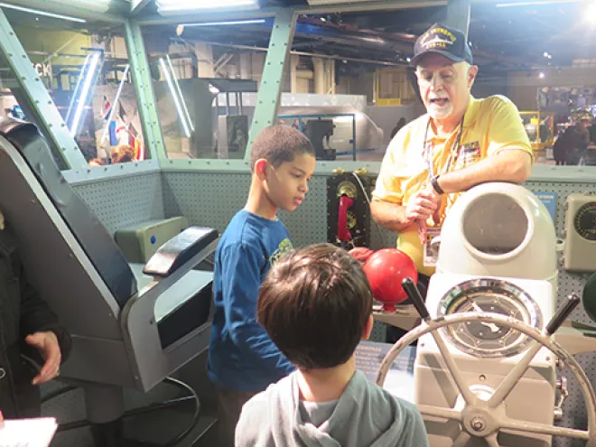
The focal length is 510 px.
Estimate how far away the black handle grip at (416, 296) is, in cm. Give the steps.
Endpoints: (406, 277), (427, 321)
Actual span ≈ 11.4 cm
Span in the image = sqrt((427 - 406)^2 + (321 - 277)^2) = 49 px
Depth = focal length * actual span / span in the image = 510 * 11.4 / 49 = 118.7 cm
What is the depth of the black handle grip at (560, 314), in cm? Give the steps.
Endpoints: (577, 294), (546, 334)
Actual span ≈ 11.2 cm
Span in the image = sqrt((577 - 546)^2 + (334 - 294)^2) = 51 px
Depth = focal length * actual span / span in the image = 510 * 11.2 / 51 = 112.0 cm
